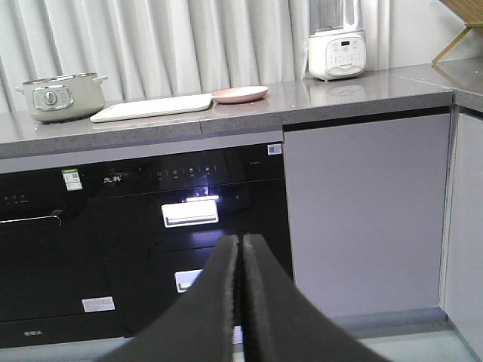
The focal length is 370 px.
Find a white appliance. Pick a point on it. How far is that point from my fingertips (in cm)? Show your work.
Where the fingertips would meet: at (241, 263), depth ≈ 12.0 cm
White appliance: at (336, 47), depth ≈ 139.7 cm
Forward = object depth - fingertip depth = 139.7 - 12.0 = 127.7 cm
Right of the fingertips ≈ 35.1 cm
Down from the fingertips ≈ -48.9 cm
Straight-line distance = √(forward² + right² + down²) = √(127.7² + 35.1² + (-48.9)²) = 141.2 cm
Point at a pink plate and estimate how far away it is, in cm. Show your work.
Position in the image: (245, 93)
Opposite edges: (213, 97), (267, 91)
Size in pixels = √((267 - 213)² + (97 - 91)²) = 54 px
Physical size ≈ 19.0 cm
Distance = focal length · physical size / size in pixels = 370 · 19.0 / 54 = 130.2 cm
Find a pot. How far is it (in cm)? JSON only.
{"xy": [63, 97], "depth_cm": 120.0}
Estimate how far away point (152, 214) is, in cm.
115.1
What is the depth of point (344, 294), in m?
1.27
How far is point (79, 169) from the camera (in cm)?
110.1
